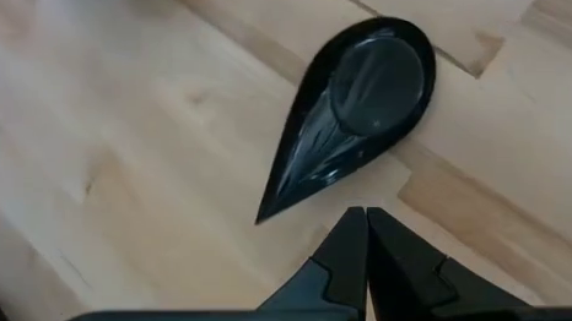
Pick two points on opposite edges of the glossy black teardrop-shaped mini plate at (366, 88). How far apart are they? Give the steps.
True size ≈ 4.3 cm
Opposite edges: (304, 76), (364, 163)
Size in pixels = √((364 − 304)² + (163 − 76)²) = 106 px
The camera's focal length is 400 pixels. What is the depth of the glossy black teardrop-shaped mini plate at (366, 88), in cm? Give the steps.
Distance = focal length × true size / size in pixels = 400 × 4.3 / 106 = 16.2 cm
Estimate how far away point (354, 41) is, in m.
0.16
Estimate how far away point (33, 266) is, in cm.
24.8
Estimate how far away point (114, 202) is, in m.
0.22
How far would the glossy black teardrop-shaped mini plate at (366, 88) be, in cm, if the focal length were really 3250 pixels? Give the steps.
Distance = focal length × true size / size in pixels = 3250 × 4.3 / 106 = 131.8 cm
